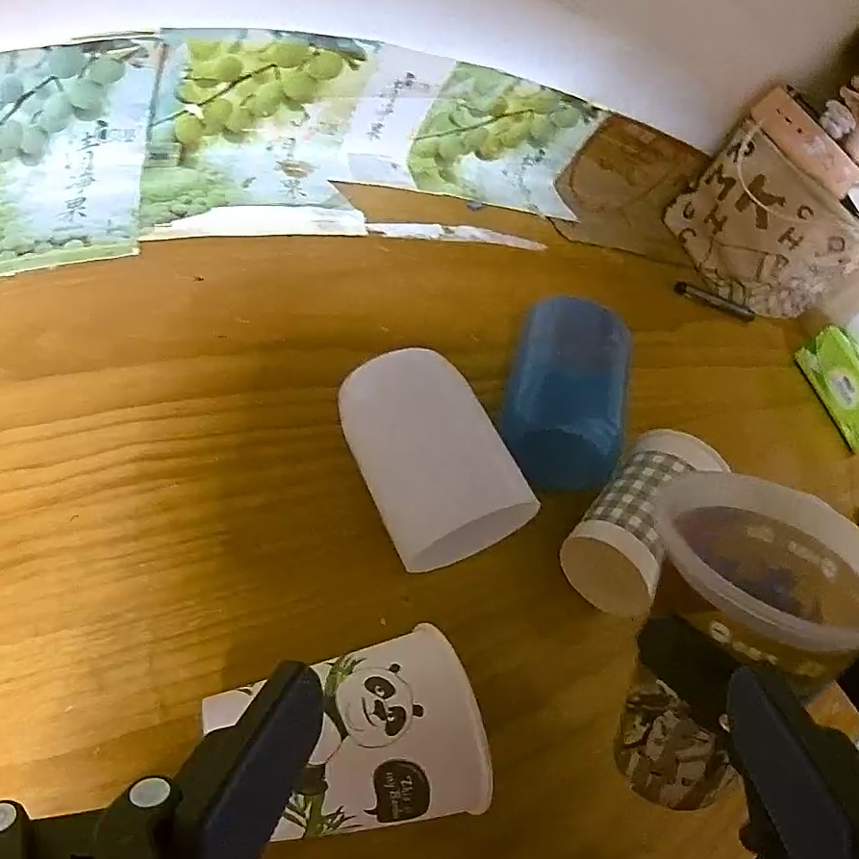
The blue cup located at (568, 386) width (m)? 0.065 metres
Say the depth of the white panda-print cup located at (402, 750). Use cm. 16.4 centimetres
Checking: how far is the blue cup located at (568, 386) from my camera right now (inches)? 11.7 inches
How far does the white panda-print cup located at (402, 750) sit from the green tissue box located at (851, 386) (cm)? 57.3 centimetres
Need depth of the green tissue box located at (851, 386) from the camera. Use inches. 21.2 inches
